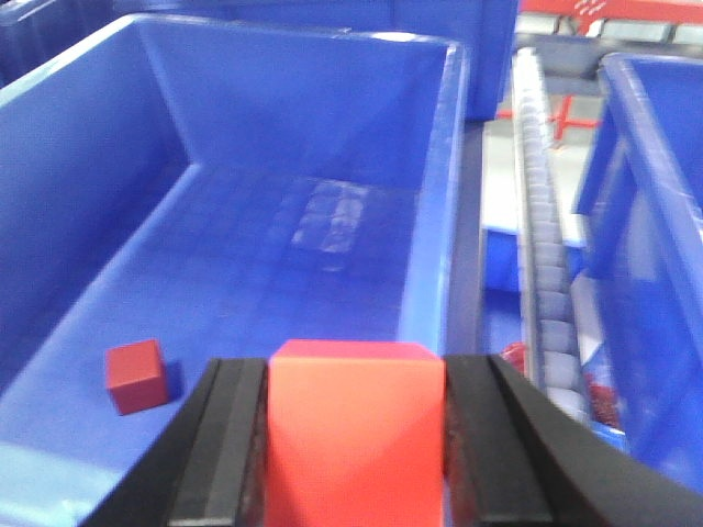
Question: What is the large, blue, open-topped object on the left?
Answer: A plastic bin

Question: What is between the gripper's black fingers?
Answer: A red-orange block

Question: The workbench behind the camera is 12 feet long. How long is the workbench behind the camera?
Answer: The workbench is 12 feet long.

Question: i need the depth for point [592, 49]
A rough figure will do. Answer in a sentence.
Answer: I'd estimate 38 inches.

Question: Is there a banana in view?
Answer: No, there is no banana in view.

